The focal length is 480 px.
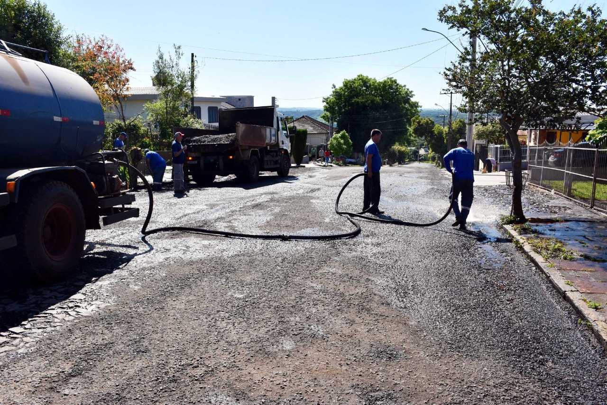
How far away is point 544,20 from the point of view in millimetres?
8180

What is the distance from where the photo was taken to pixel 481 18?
8859 millimetres

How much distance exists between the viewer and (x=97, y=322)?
4.15 m

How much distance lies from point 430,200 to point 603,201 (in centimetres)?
404

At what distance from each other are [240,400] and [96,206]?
4090 mm

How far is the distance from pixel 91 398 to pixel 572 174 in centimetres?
1323

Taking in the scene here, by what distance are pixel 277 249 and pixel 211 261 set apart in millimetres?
1103

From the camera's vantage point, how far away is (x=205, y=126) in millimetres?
32281

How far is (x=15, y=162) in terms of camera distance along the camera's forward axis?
521 centimetres

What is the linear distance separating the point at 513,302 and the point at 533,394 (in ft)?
6.49

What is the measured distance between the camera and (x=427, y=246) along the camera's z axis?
7.45m

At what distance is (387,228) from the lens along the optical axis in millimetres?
8836

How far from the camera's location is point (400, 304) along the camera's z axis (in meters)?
4.78

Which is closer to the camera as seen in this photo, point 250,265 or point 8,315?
point 8,315

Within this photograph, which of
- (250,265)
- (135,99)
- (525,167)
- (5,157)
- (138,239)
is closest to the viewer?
(5,157)

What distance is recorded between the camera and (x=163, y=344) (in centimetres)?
372

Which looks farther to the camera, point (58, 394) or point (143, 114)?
point (143, 114)

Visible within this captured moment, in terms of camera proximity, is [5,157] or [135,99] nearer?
[5,157]

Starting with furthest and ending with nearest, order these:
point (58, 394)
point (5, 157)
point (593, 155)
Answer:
1. point (593, 155)
2. point (5, 157)
3. point (58, 394)

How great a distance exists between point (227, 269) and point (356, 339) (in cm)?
243

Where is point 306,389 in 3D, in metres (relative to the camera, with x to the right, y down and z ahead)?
(0.02, 1.21, 3.11)

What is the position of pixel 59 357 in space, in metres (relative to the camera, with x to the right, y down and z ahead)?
(-1.78, 1.12, 3.48)

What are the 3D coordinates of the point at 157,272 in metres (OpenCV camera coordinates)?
(-1.74, 0.83, 5.71)
